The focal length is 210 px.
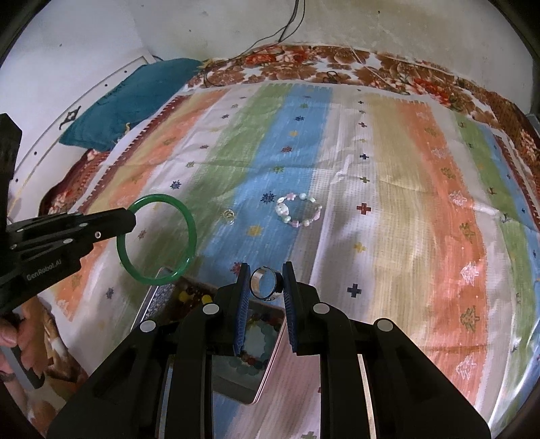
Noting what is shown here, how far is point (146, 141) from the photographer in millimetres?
508

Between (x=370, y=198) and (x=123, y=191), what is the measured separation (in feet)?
1.623

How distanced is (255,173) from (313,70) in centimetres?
54.1

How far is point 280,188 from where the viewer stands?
1.033 feet

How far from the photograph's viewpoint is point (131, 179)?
40.7 cm

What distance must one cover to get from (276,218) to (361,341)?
230 millimetres

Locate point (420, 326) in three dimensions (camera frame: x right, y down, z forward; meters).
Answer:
(0.174, 0.122, 0.170)

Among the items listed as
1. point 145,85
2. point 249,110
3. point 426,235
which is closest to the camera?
point 426,235

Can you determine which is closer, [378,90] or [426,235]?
[426,235]

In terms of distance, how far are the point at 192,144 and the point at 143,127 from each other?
13.35 inches

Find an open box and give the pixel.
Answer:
(267,364)

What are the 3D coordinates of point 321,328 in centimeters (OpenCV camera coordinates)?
(2.0, 4.1, 7.0)

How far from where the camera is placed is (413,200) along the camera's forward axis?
25.7 centimetres

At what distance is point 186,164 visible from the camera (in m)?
0.394

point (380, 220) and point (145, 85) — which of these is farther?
point (145, 85)

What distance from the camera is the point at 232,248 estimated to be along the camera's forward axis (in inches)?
10.74

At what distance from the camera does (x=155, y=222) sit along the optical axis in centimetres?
31.2

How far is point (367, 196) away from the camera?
0.275 metres
